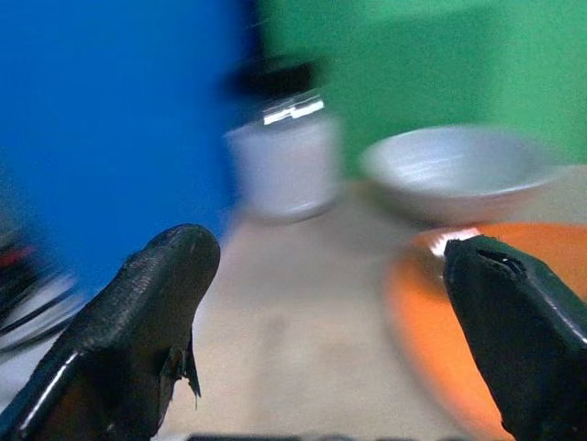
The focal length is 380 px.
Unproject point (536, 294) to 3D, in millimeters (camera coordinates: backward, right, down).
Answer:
(-67, 43, 13)

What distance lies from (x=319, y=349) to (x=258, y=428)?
0.208ft

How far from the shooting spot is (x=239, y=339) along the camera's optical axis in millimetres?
274

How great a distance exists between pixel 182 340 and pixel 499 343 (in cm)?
6.6

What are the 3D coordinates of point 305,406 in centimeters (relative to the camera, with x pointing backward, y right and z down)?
(-22.3, 0.6, 11.0)

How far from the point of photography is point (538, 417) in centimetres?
6.5

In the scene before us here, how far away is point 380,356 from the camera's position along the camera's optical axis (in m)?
0.241

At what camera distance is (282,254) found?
362 millimetres

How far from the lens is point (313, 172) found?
1.248ft

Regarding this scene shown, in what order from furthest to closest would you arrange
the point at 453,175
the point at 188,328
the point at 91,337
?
1. the point at 453,175
2. the point at 188,328
3. the point at 91,337

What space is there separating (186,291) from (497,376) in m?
0.067

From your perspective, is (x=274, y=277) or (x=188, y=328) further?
(x=274, y=277)

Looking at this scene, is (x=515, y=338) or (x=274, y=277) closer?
(x=515, y=338)

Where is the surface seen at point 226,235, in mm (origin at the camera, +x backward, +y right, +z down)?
(-397, -74, 16)

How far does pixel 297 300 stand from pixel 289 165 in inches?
5.31

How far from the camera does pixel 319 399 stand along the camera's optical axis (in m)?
0.226

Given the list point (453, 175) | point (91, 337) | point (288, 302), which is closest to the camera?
point (91, 337)

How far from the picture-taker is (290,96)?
33.8cm

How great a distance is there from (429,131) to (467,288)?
351mm

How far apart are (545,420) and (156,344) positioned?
0.069 metres

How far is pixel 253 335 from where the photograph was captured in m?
0.275

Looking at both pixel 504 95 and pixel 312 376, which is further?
pixel 504 95

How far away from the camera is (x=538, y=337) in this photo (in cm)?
6.5
